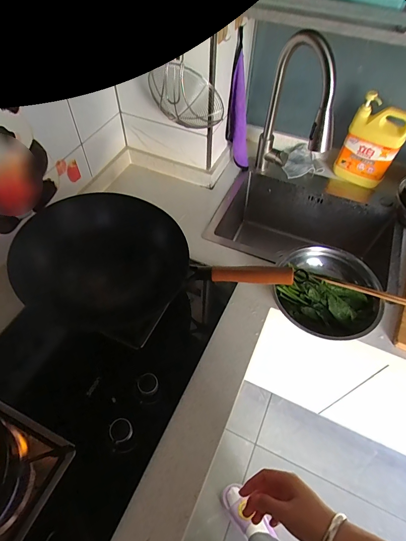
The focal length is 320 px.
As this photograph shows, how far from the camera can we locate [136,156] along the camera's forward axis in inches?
40.77

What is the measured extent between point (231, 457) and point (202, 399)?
76.5cm

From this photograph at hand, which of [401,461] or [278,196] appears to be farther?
[401,461]

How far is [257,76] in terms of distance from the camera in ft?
3.398

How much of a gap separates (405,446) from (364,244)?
28.94 inches

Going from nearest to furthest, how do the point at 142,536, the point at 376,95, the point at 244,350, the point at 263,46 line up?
the point at 142,536 < the point at 244,350 < the point at 376,95 < the point at 263,46

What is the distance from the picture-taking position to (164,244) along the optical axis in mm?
707

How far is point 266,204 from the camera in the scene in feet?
3.636

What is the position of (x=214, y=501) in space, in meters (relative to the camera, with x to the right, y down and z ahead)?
(0.041, 0.844, 1.160)

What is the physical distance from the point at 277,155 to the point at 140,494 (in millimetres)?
922

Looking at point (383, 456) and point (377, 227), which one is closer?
point (377, 227)

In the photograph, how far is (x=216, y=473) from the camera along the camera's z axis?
119.9cm

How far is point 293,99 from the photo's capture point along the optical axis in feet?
3.586

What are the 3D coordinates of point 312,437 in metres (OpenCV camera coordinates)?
(0.443, 0.680, 1.291)

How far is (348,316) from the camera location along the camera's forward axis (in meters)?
0.699

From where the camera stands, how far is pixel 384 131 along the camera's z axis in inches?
34.02

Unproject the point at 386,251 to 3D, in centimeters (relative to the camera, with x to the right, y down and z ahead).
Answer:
(52.4, -5.6, 91.0)

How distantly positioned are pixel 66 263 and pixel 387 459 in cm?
137.4

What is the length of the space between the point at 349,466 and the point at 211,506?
0.555 meters

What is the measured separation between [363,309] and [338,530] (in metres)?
0.479

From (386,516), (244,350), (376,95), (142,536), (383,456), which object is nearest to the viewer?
(142,536)

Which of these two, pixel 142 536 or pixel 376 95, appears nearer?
pixel 142 536

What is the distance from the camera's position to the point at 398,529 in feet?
3.595
